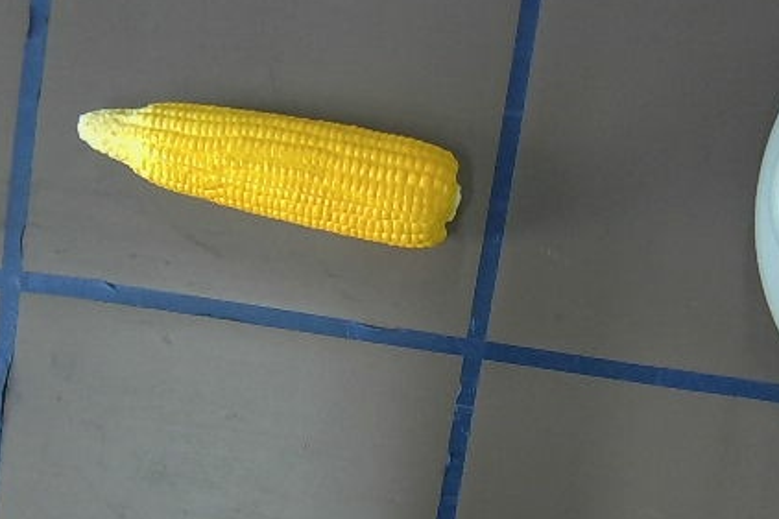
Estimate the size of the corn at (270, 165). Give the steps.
Real size ≈ 18.4 cm
Opposite edges: (77, 126), (459, 203)
Size in the image = √((459 - 77)² + (203 - 126)²) = 390 px
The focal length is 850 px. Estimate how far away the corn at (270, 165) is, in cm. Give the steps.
Depth = focal length × real size / size in the image = 850 × 18.4 / 390 = 40.1 cm
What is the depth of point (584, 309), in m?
0.441
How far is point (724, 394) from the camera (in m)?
0.447
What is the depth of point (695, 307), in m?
0.442
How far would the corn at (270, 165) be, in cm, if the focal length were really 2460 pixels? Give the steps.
Depth = focal length × real size / size in the image = 2460 × 18.4 / 390 = 116.1 cm
